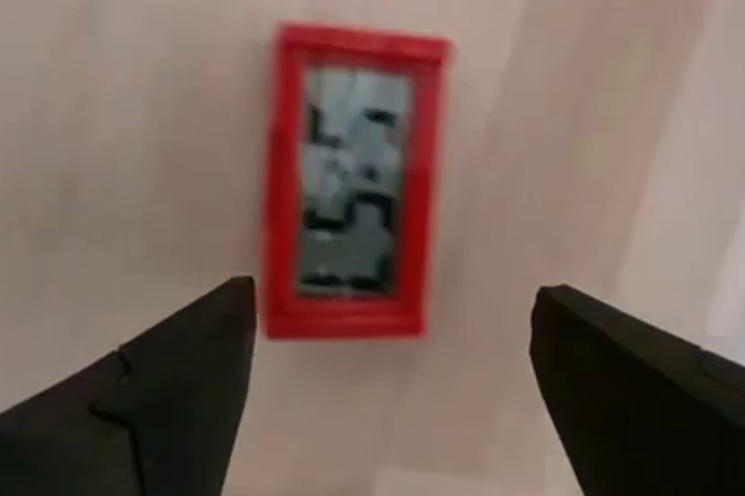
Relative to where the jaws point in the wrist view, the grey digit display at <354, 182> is seventeen millimetres up.
